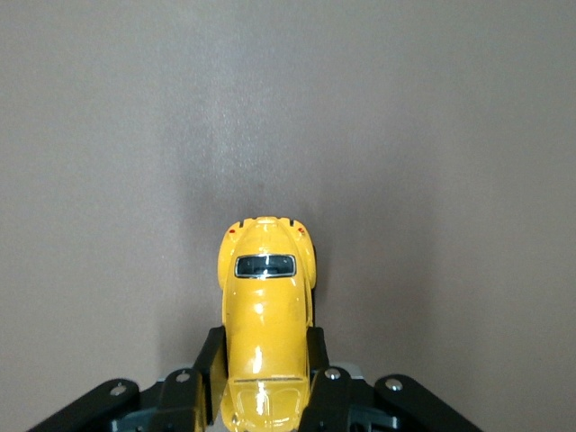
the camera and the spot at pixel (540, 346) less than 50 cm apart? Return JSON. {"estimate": true}
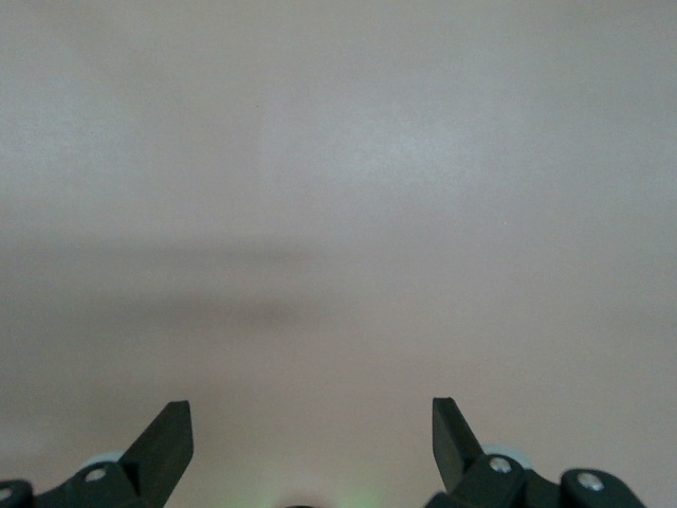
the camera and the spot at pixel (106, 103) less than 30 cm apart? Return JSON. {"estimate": false}
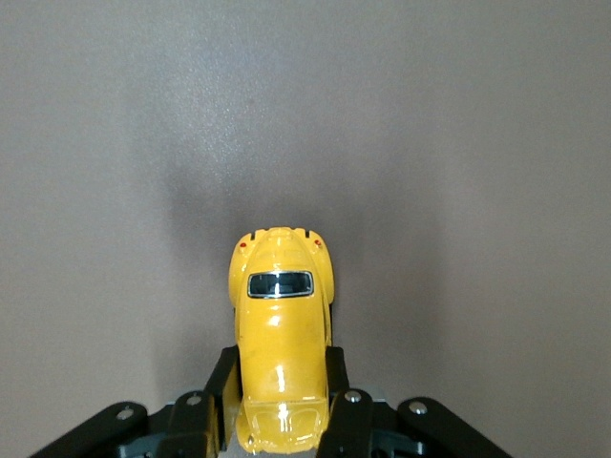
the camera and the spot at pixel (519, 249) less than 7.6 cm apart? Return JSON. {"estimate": false}
